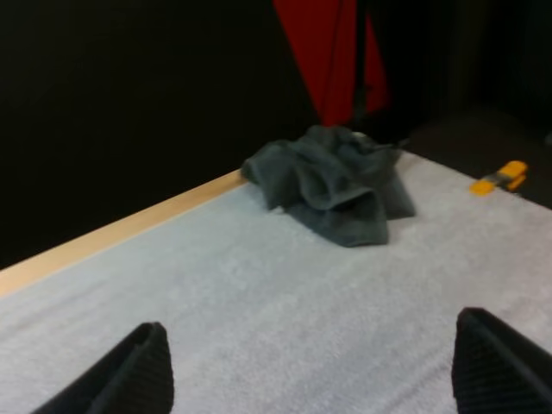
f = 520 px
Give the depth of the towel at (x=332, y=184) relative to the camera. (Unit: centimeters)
It's roughly 69.1 centimeters from the lens.
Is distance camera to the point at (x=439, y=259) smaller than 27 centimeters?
no
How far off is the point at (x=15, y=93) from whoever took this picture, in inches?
Somewhere near 40.2 inches.
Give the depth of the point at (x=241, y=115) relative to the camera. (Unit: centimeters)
I'd estimate 141.2 centimeters.
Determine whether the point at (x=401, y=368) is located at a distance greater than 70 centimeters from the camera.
no
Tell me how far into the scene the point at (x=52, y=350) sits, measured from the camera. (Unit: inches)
Close to 20.6 inches.
